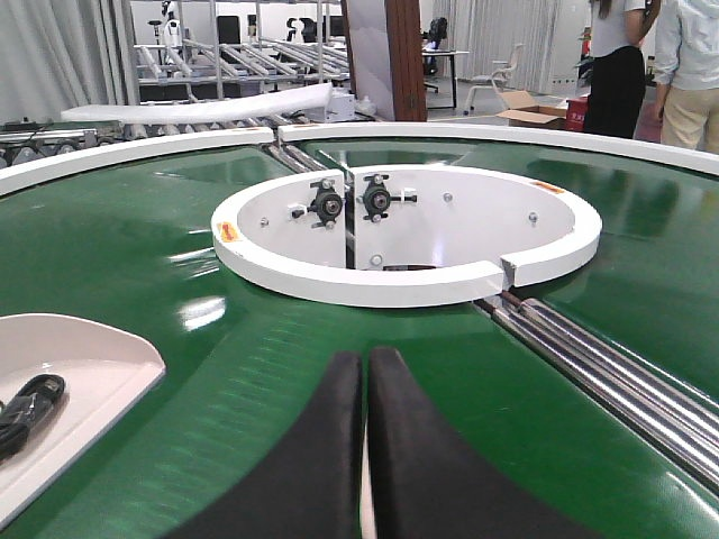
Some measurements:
Input: pixel (347, 198) vs pixel (380, 106), which is further away
Tell me briefly.
Output: That's pixel (380, 106).
Input: Does the camera see pixel (318, 135) from a shorter distance than pixel (502, 203)? Reply YES or NO.
Output: NO
Input: Pixel (566, 460) or pixel (509, 234): which one is nearer the camera? Tell me briefly.
Output: Pixel (566, 460), I think.
Input: Estimate the true distance between pixel (380, 106) and pixel (318, 135). Tell me briefly.
Output: Approximately 0.651 metres.
Input: Distance between pixel (321, 156) and pixel (347, 198) please
Tell me briefly.
Output: About 0.346 metres.
Input: What's the length of the vector from pixel (566, 460) to pixel (502, 203)? Tell me briefly.
Output: Roughly 0.712 metres.
Input: what is distance of pixel (321, 156) to the camera
Tell me briefly.
Output: Looks like 1.462 metres.
